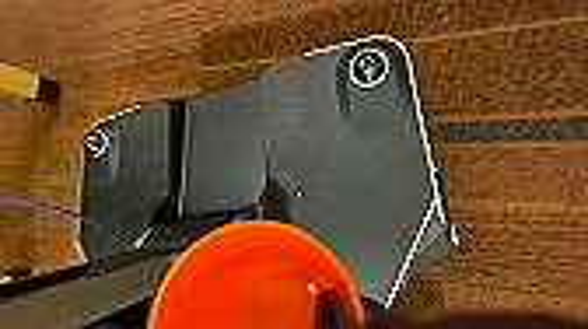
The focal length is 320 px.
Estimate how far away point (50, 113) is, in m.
1.112
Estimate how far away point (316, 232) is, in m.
0.434
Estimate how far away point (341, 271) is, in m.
0.134
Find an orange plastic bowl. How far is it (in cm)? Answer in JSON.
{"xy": [246, 281], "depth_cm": 17.2}
